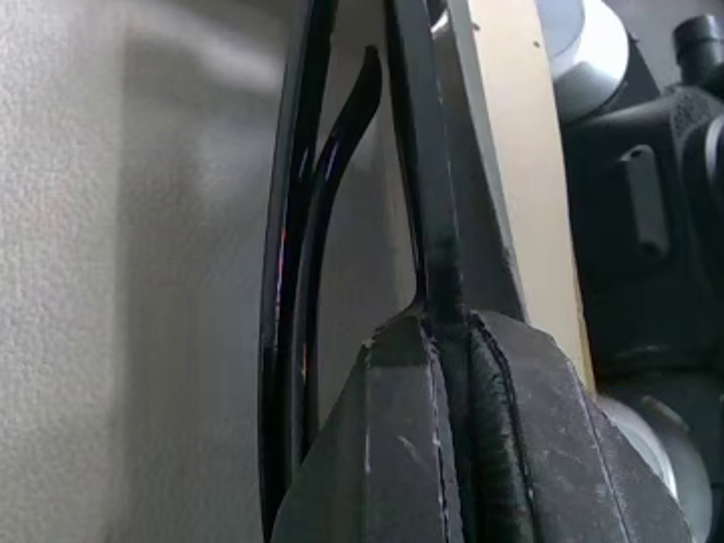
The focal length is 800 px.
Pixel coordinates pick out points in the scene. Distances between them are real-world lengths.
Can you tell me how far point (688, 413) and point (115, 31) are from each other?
30.1cm

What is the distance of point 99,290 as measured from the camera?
111 mm

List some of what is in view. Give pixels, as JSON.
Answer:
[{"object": "glasses", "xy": [334, 117]}]

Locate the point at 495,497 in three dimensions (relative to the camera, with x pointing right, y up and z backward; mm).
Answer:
(11, -19, -65)

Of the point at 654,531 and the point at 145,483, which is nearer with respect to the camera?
the point at 654,531

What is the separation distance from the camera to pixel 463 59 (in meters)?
0.14

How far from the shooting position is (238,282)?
4.86 inches

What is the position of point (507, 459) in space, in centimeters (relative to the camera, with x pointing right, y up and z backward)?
(1.2, -1.6, -6.7)

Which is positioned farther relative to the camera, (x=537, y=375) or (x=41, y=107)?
(x=41, y=107)

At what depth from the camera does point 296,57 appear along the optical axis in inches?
4.69

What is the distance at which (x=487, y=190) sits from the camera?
0.12 metres

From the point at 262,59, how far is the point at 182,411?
6.8 centimetres

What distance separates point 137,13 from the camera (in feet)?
0.43

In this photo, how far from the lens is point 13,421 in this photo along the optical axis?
9.9 centimetres

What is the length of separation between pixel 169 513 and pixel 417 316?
45 millimetres

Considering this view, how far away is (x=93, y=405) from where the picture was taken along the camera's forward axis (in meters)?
0.10

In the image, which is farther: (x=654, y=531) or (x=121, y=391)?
(x=121, y=391)

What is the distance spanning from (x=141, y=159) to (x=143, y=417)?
0.04 metres
